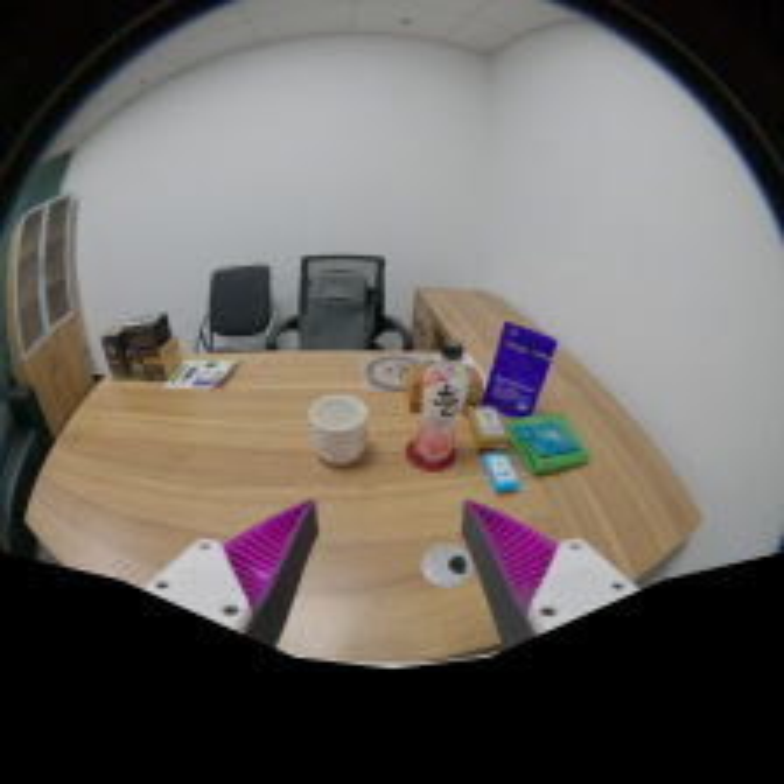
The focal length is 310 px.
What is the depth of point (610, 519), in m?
0.402
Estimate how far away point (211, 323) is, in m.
1.489
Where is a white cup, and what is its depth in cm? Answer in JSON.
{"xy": [341, 435], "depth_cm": 44.5}
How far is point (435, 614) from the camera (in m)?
0.296
